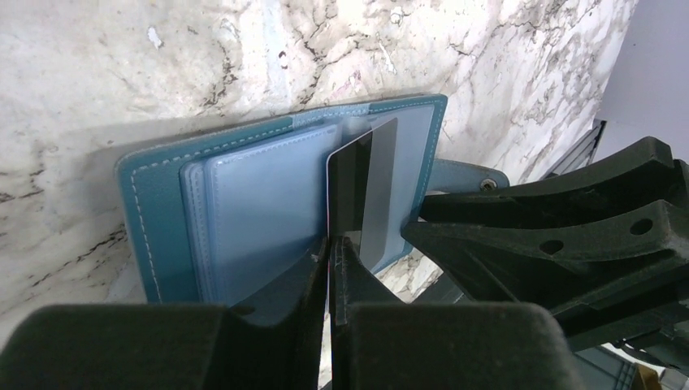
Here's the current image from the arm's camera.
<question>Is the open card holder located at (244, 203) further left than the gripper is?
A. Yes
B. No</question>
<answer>A.</answer>
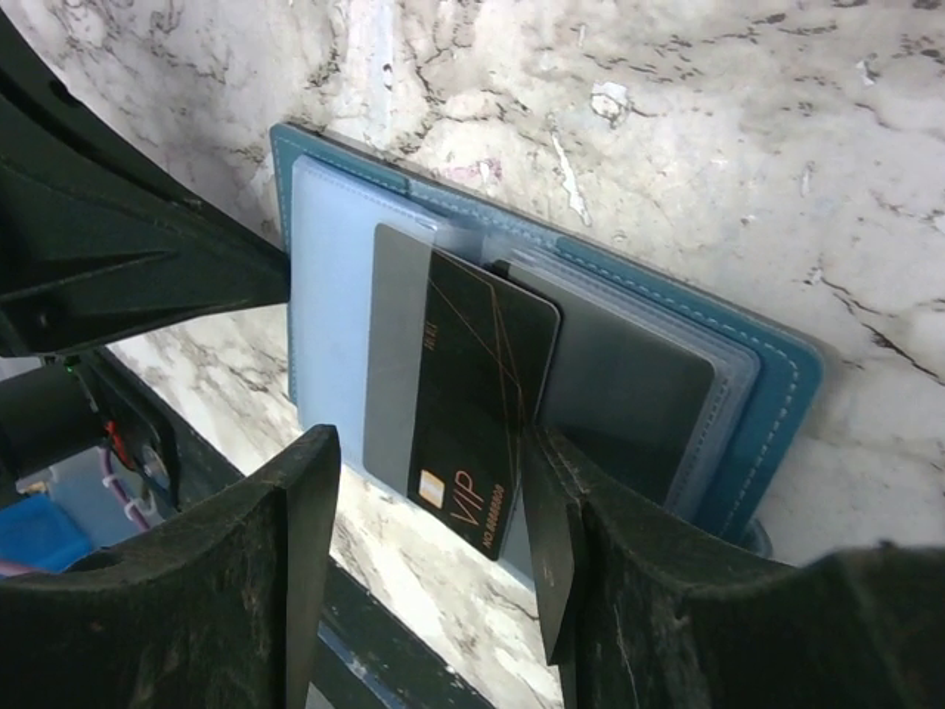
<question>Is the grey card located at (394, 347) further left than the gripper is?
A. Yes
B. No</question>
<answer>A.</answer>
